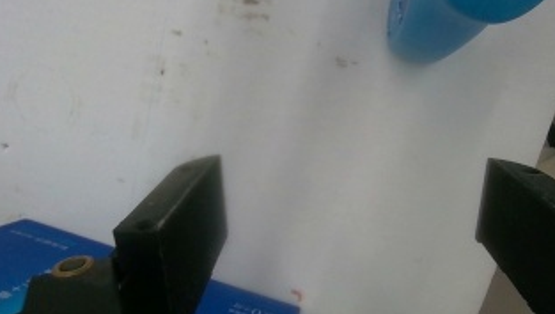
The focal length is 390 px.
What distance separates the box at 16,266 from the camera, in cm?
26.8 cm

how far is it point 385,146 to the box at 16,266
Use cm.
26.7 cm

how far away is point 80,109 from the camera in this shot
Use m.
0.321 m

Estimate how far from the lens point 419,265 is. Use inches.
11.5 in

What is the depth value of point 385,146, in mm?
286 mm

